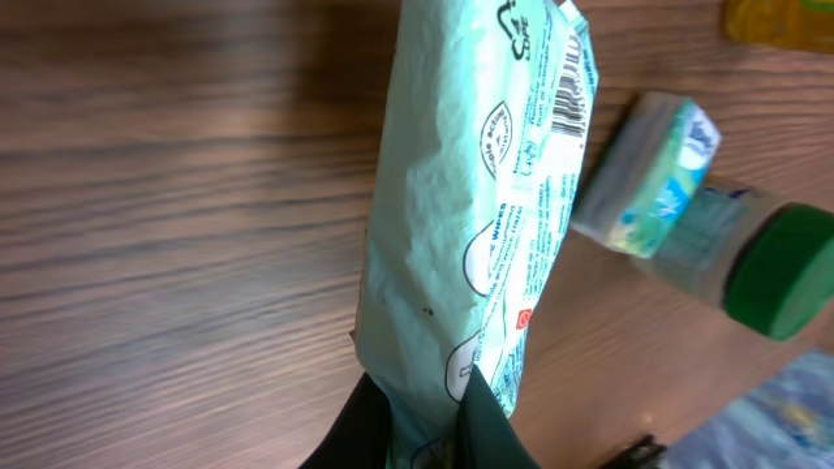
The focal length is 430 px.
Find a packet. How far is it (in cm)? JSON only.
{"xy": [493, 86], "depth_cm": 6.9}
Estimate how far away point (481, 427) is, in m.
0.065
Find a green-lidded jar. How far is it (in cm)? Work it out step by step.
Location: (746, 253)
Opposite edges: (719, 306), (779, 196)
Size in the image = sqrt((779 - 719)**2 + (306 - 196)**2) = 125 px
Physical size ~ 6.0 cm
Distance = focal length * physical size / size in the image = 430 * 6.0 / 125 = 20.6 cm
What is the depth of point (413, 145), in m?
0.070
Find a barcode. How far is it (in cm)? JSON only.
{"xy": [568, 108], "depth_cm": 11.6}
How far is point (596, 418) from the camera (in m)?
0.353
